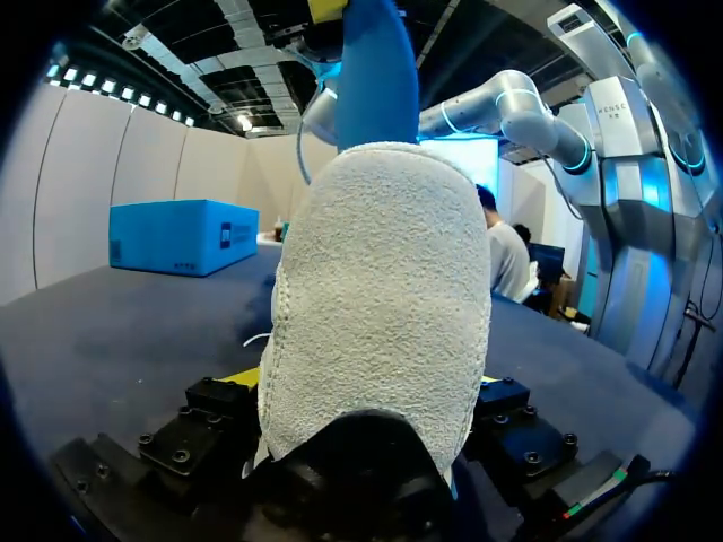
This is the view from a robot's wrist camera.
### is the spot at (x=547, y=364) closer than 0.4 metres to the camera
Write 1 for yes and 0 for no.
1

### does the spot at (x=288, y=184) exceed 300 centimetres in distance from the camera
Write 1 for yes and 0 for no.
0

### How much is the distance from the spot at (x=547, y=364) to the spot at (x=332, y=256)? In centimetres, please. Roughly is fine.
It's about 26 centimetres.

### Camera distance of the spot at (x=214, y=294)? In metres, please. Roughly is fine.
I'd say 0.30 metres.

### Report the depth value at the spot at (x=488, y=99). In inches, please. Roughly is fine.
It's roughly 15 inches from the lens.

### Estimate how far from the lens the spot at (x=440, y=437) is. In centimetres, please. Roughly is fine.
Somewhere near 5 centimetres.

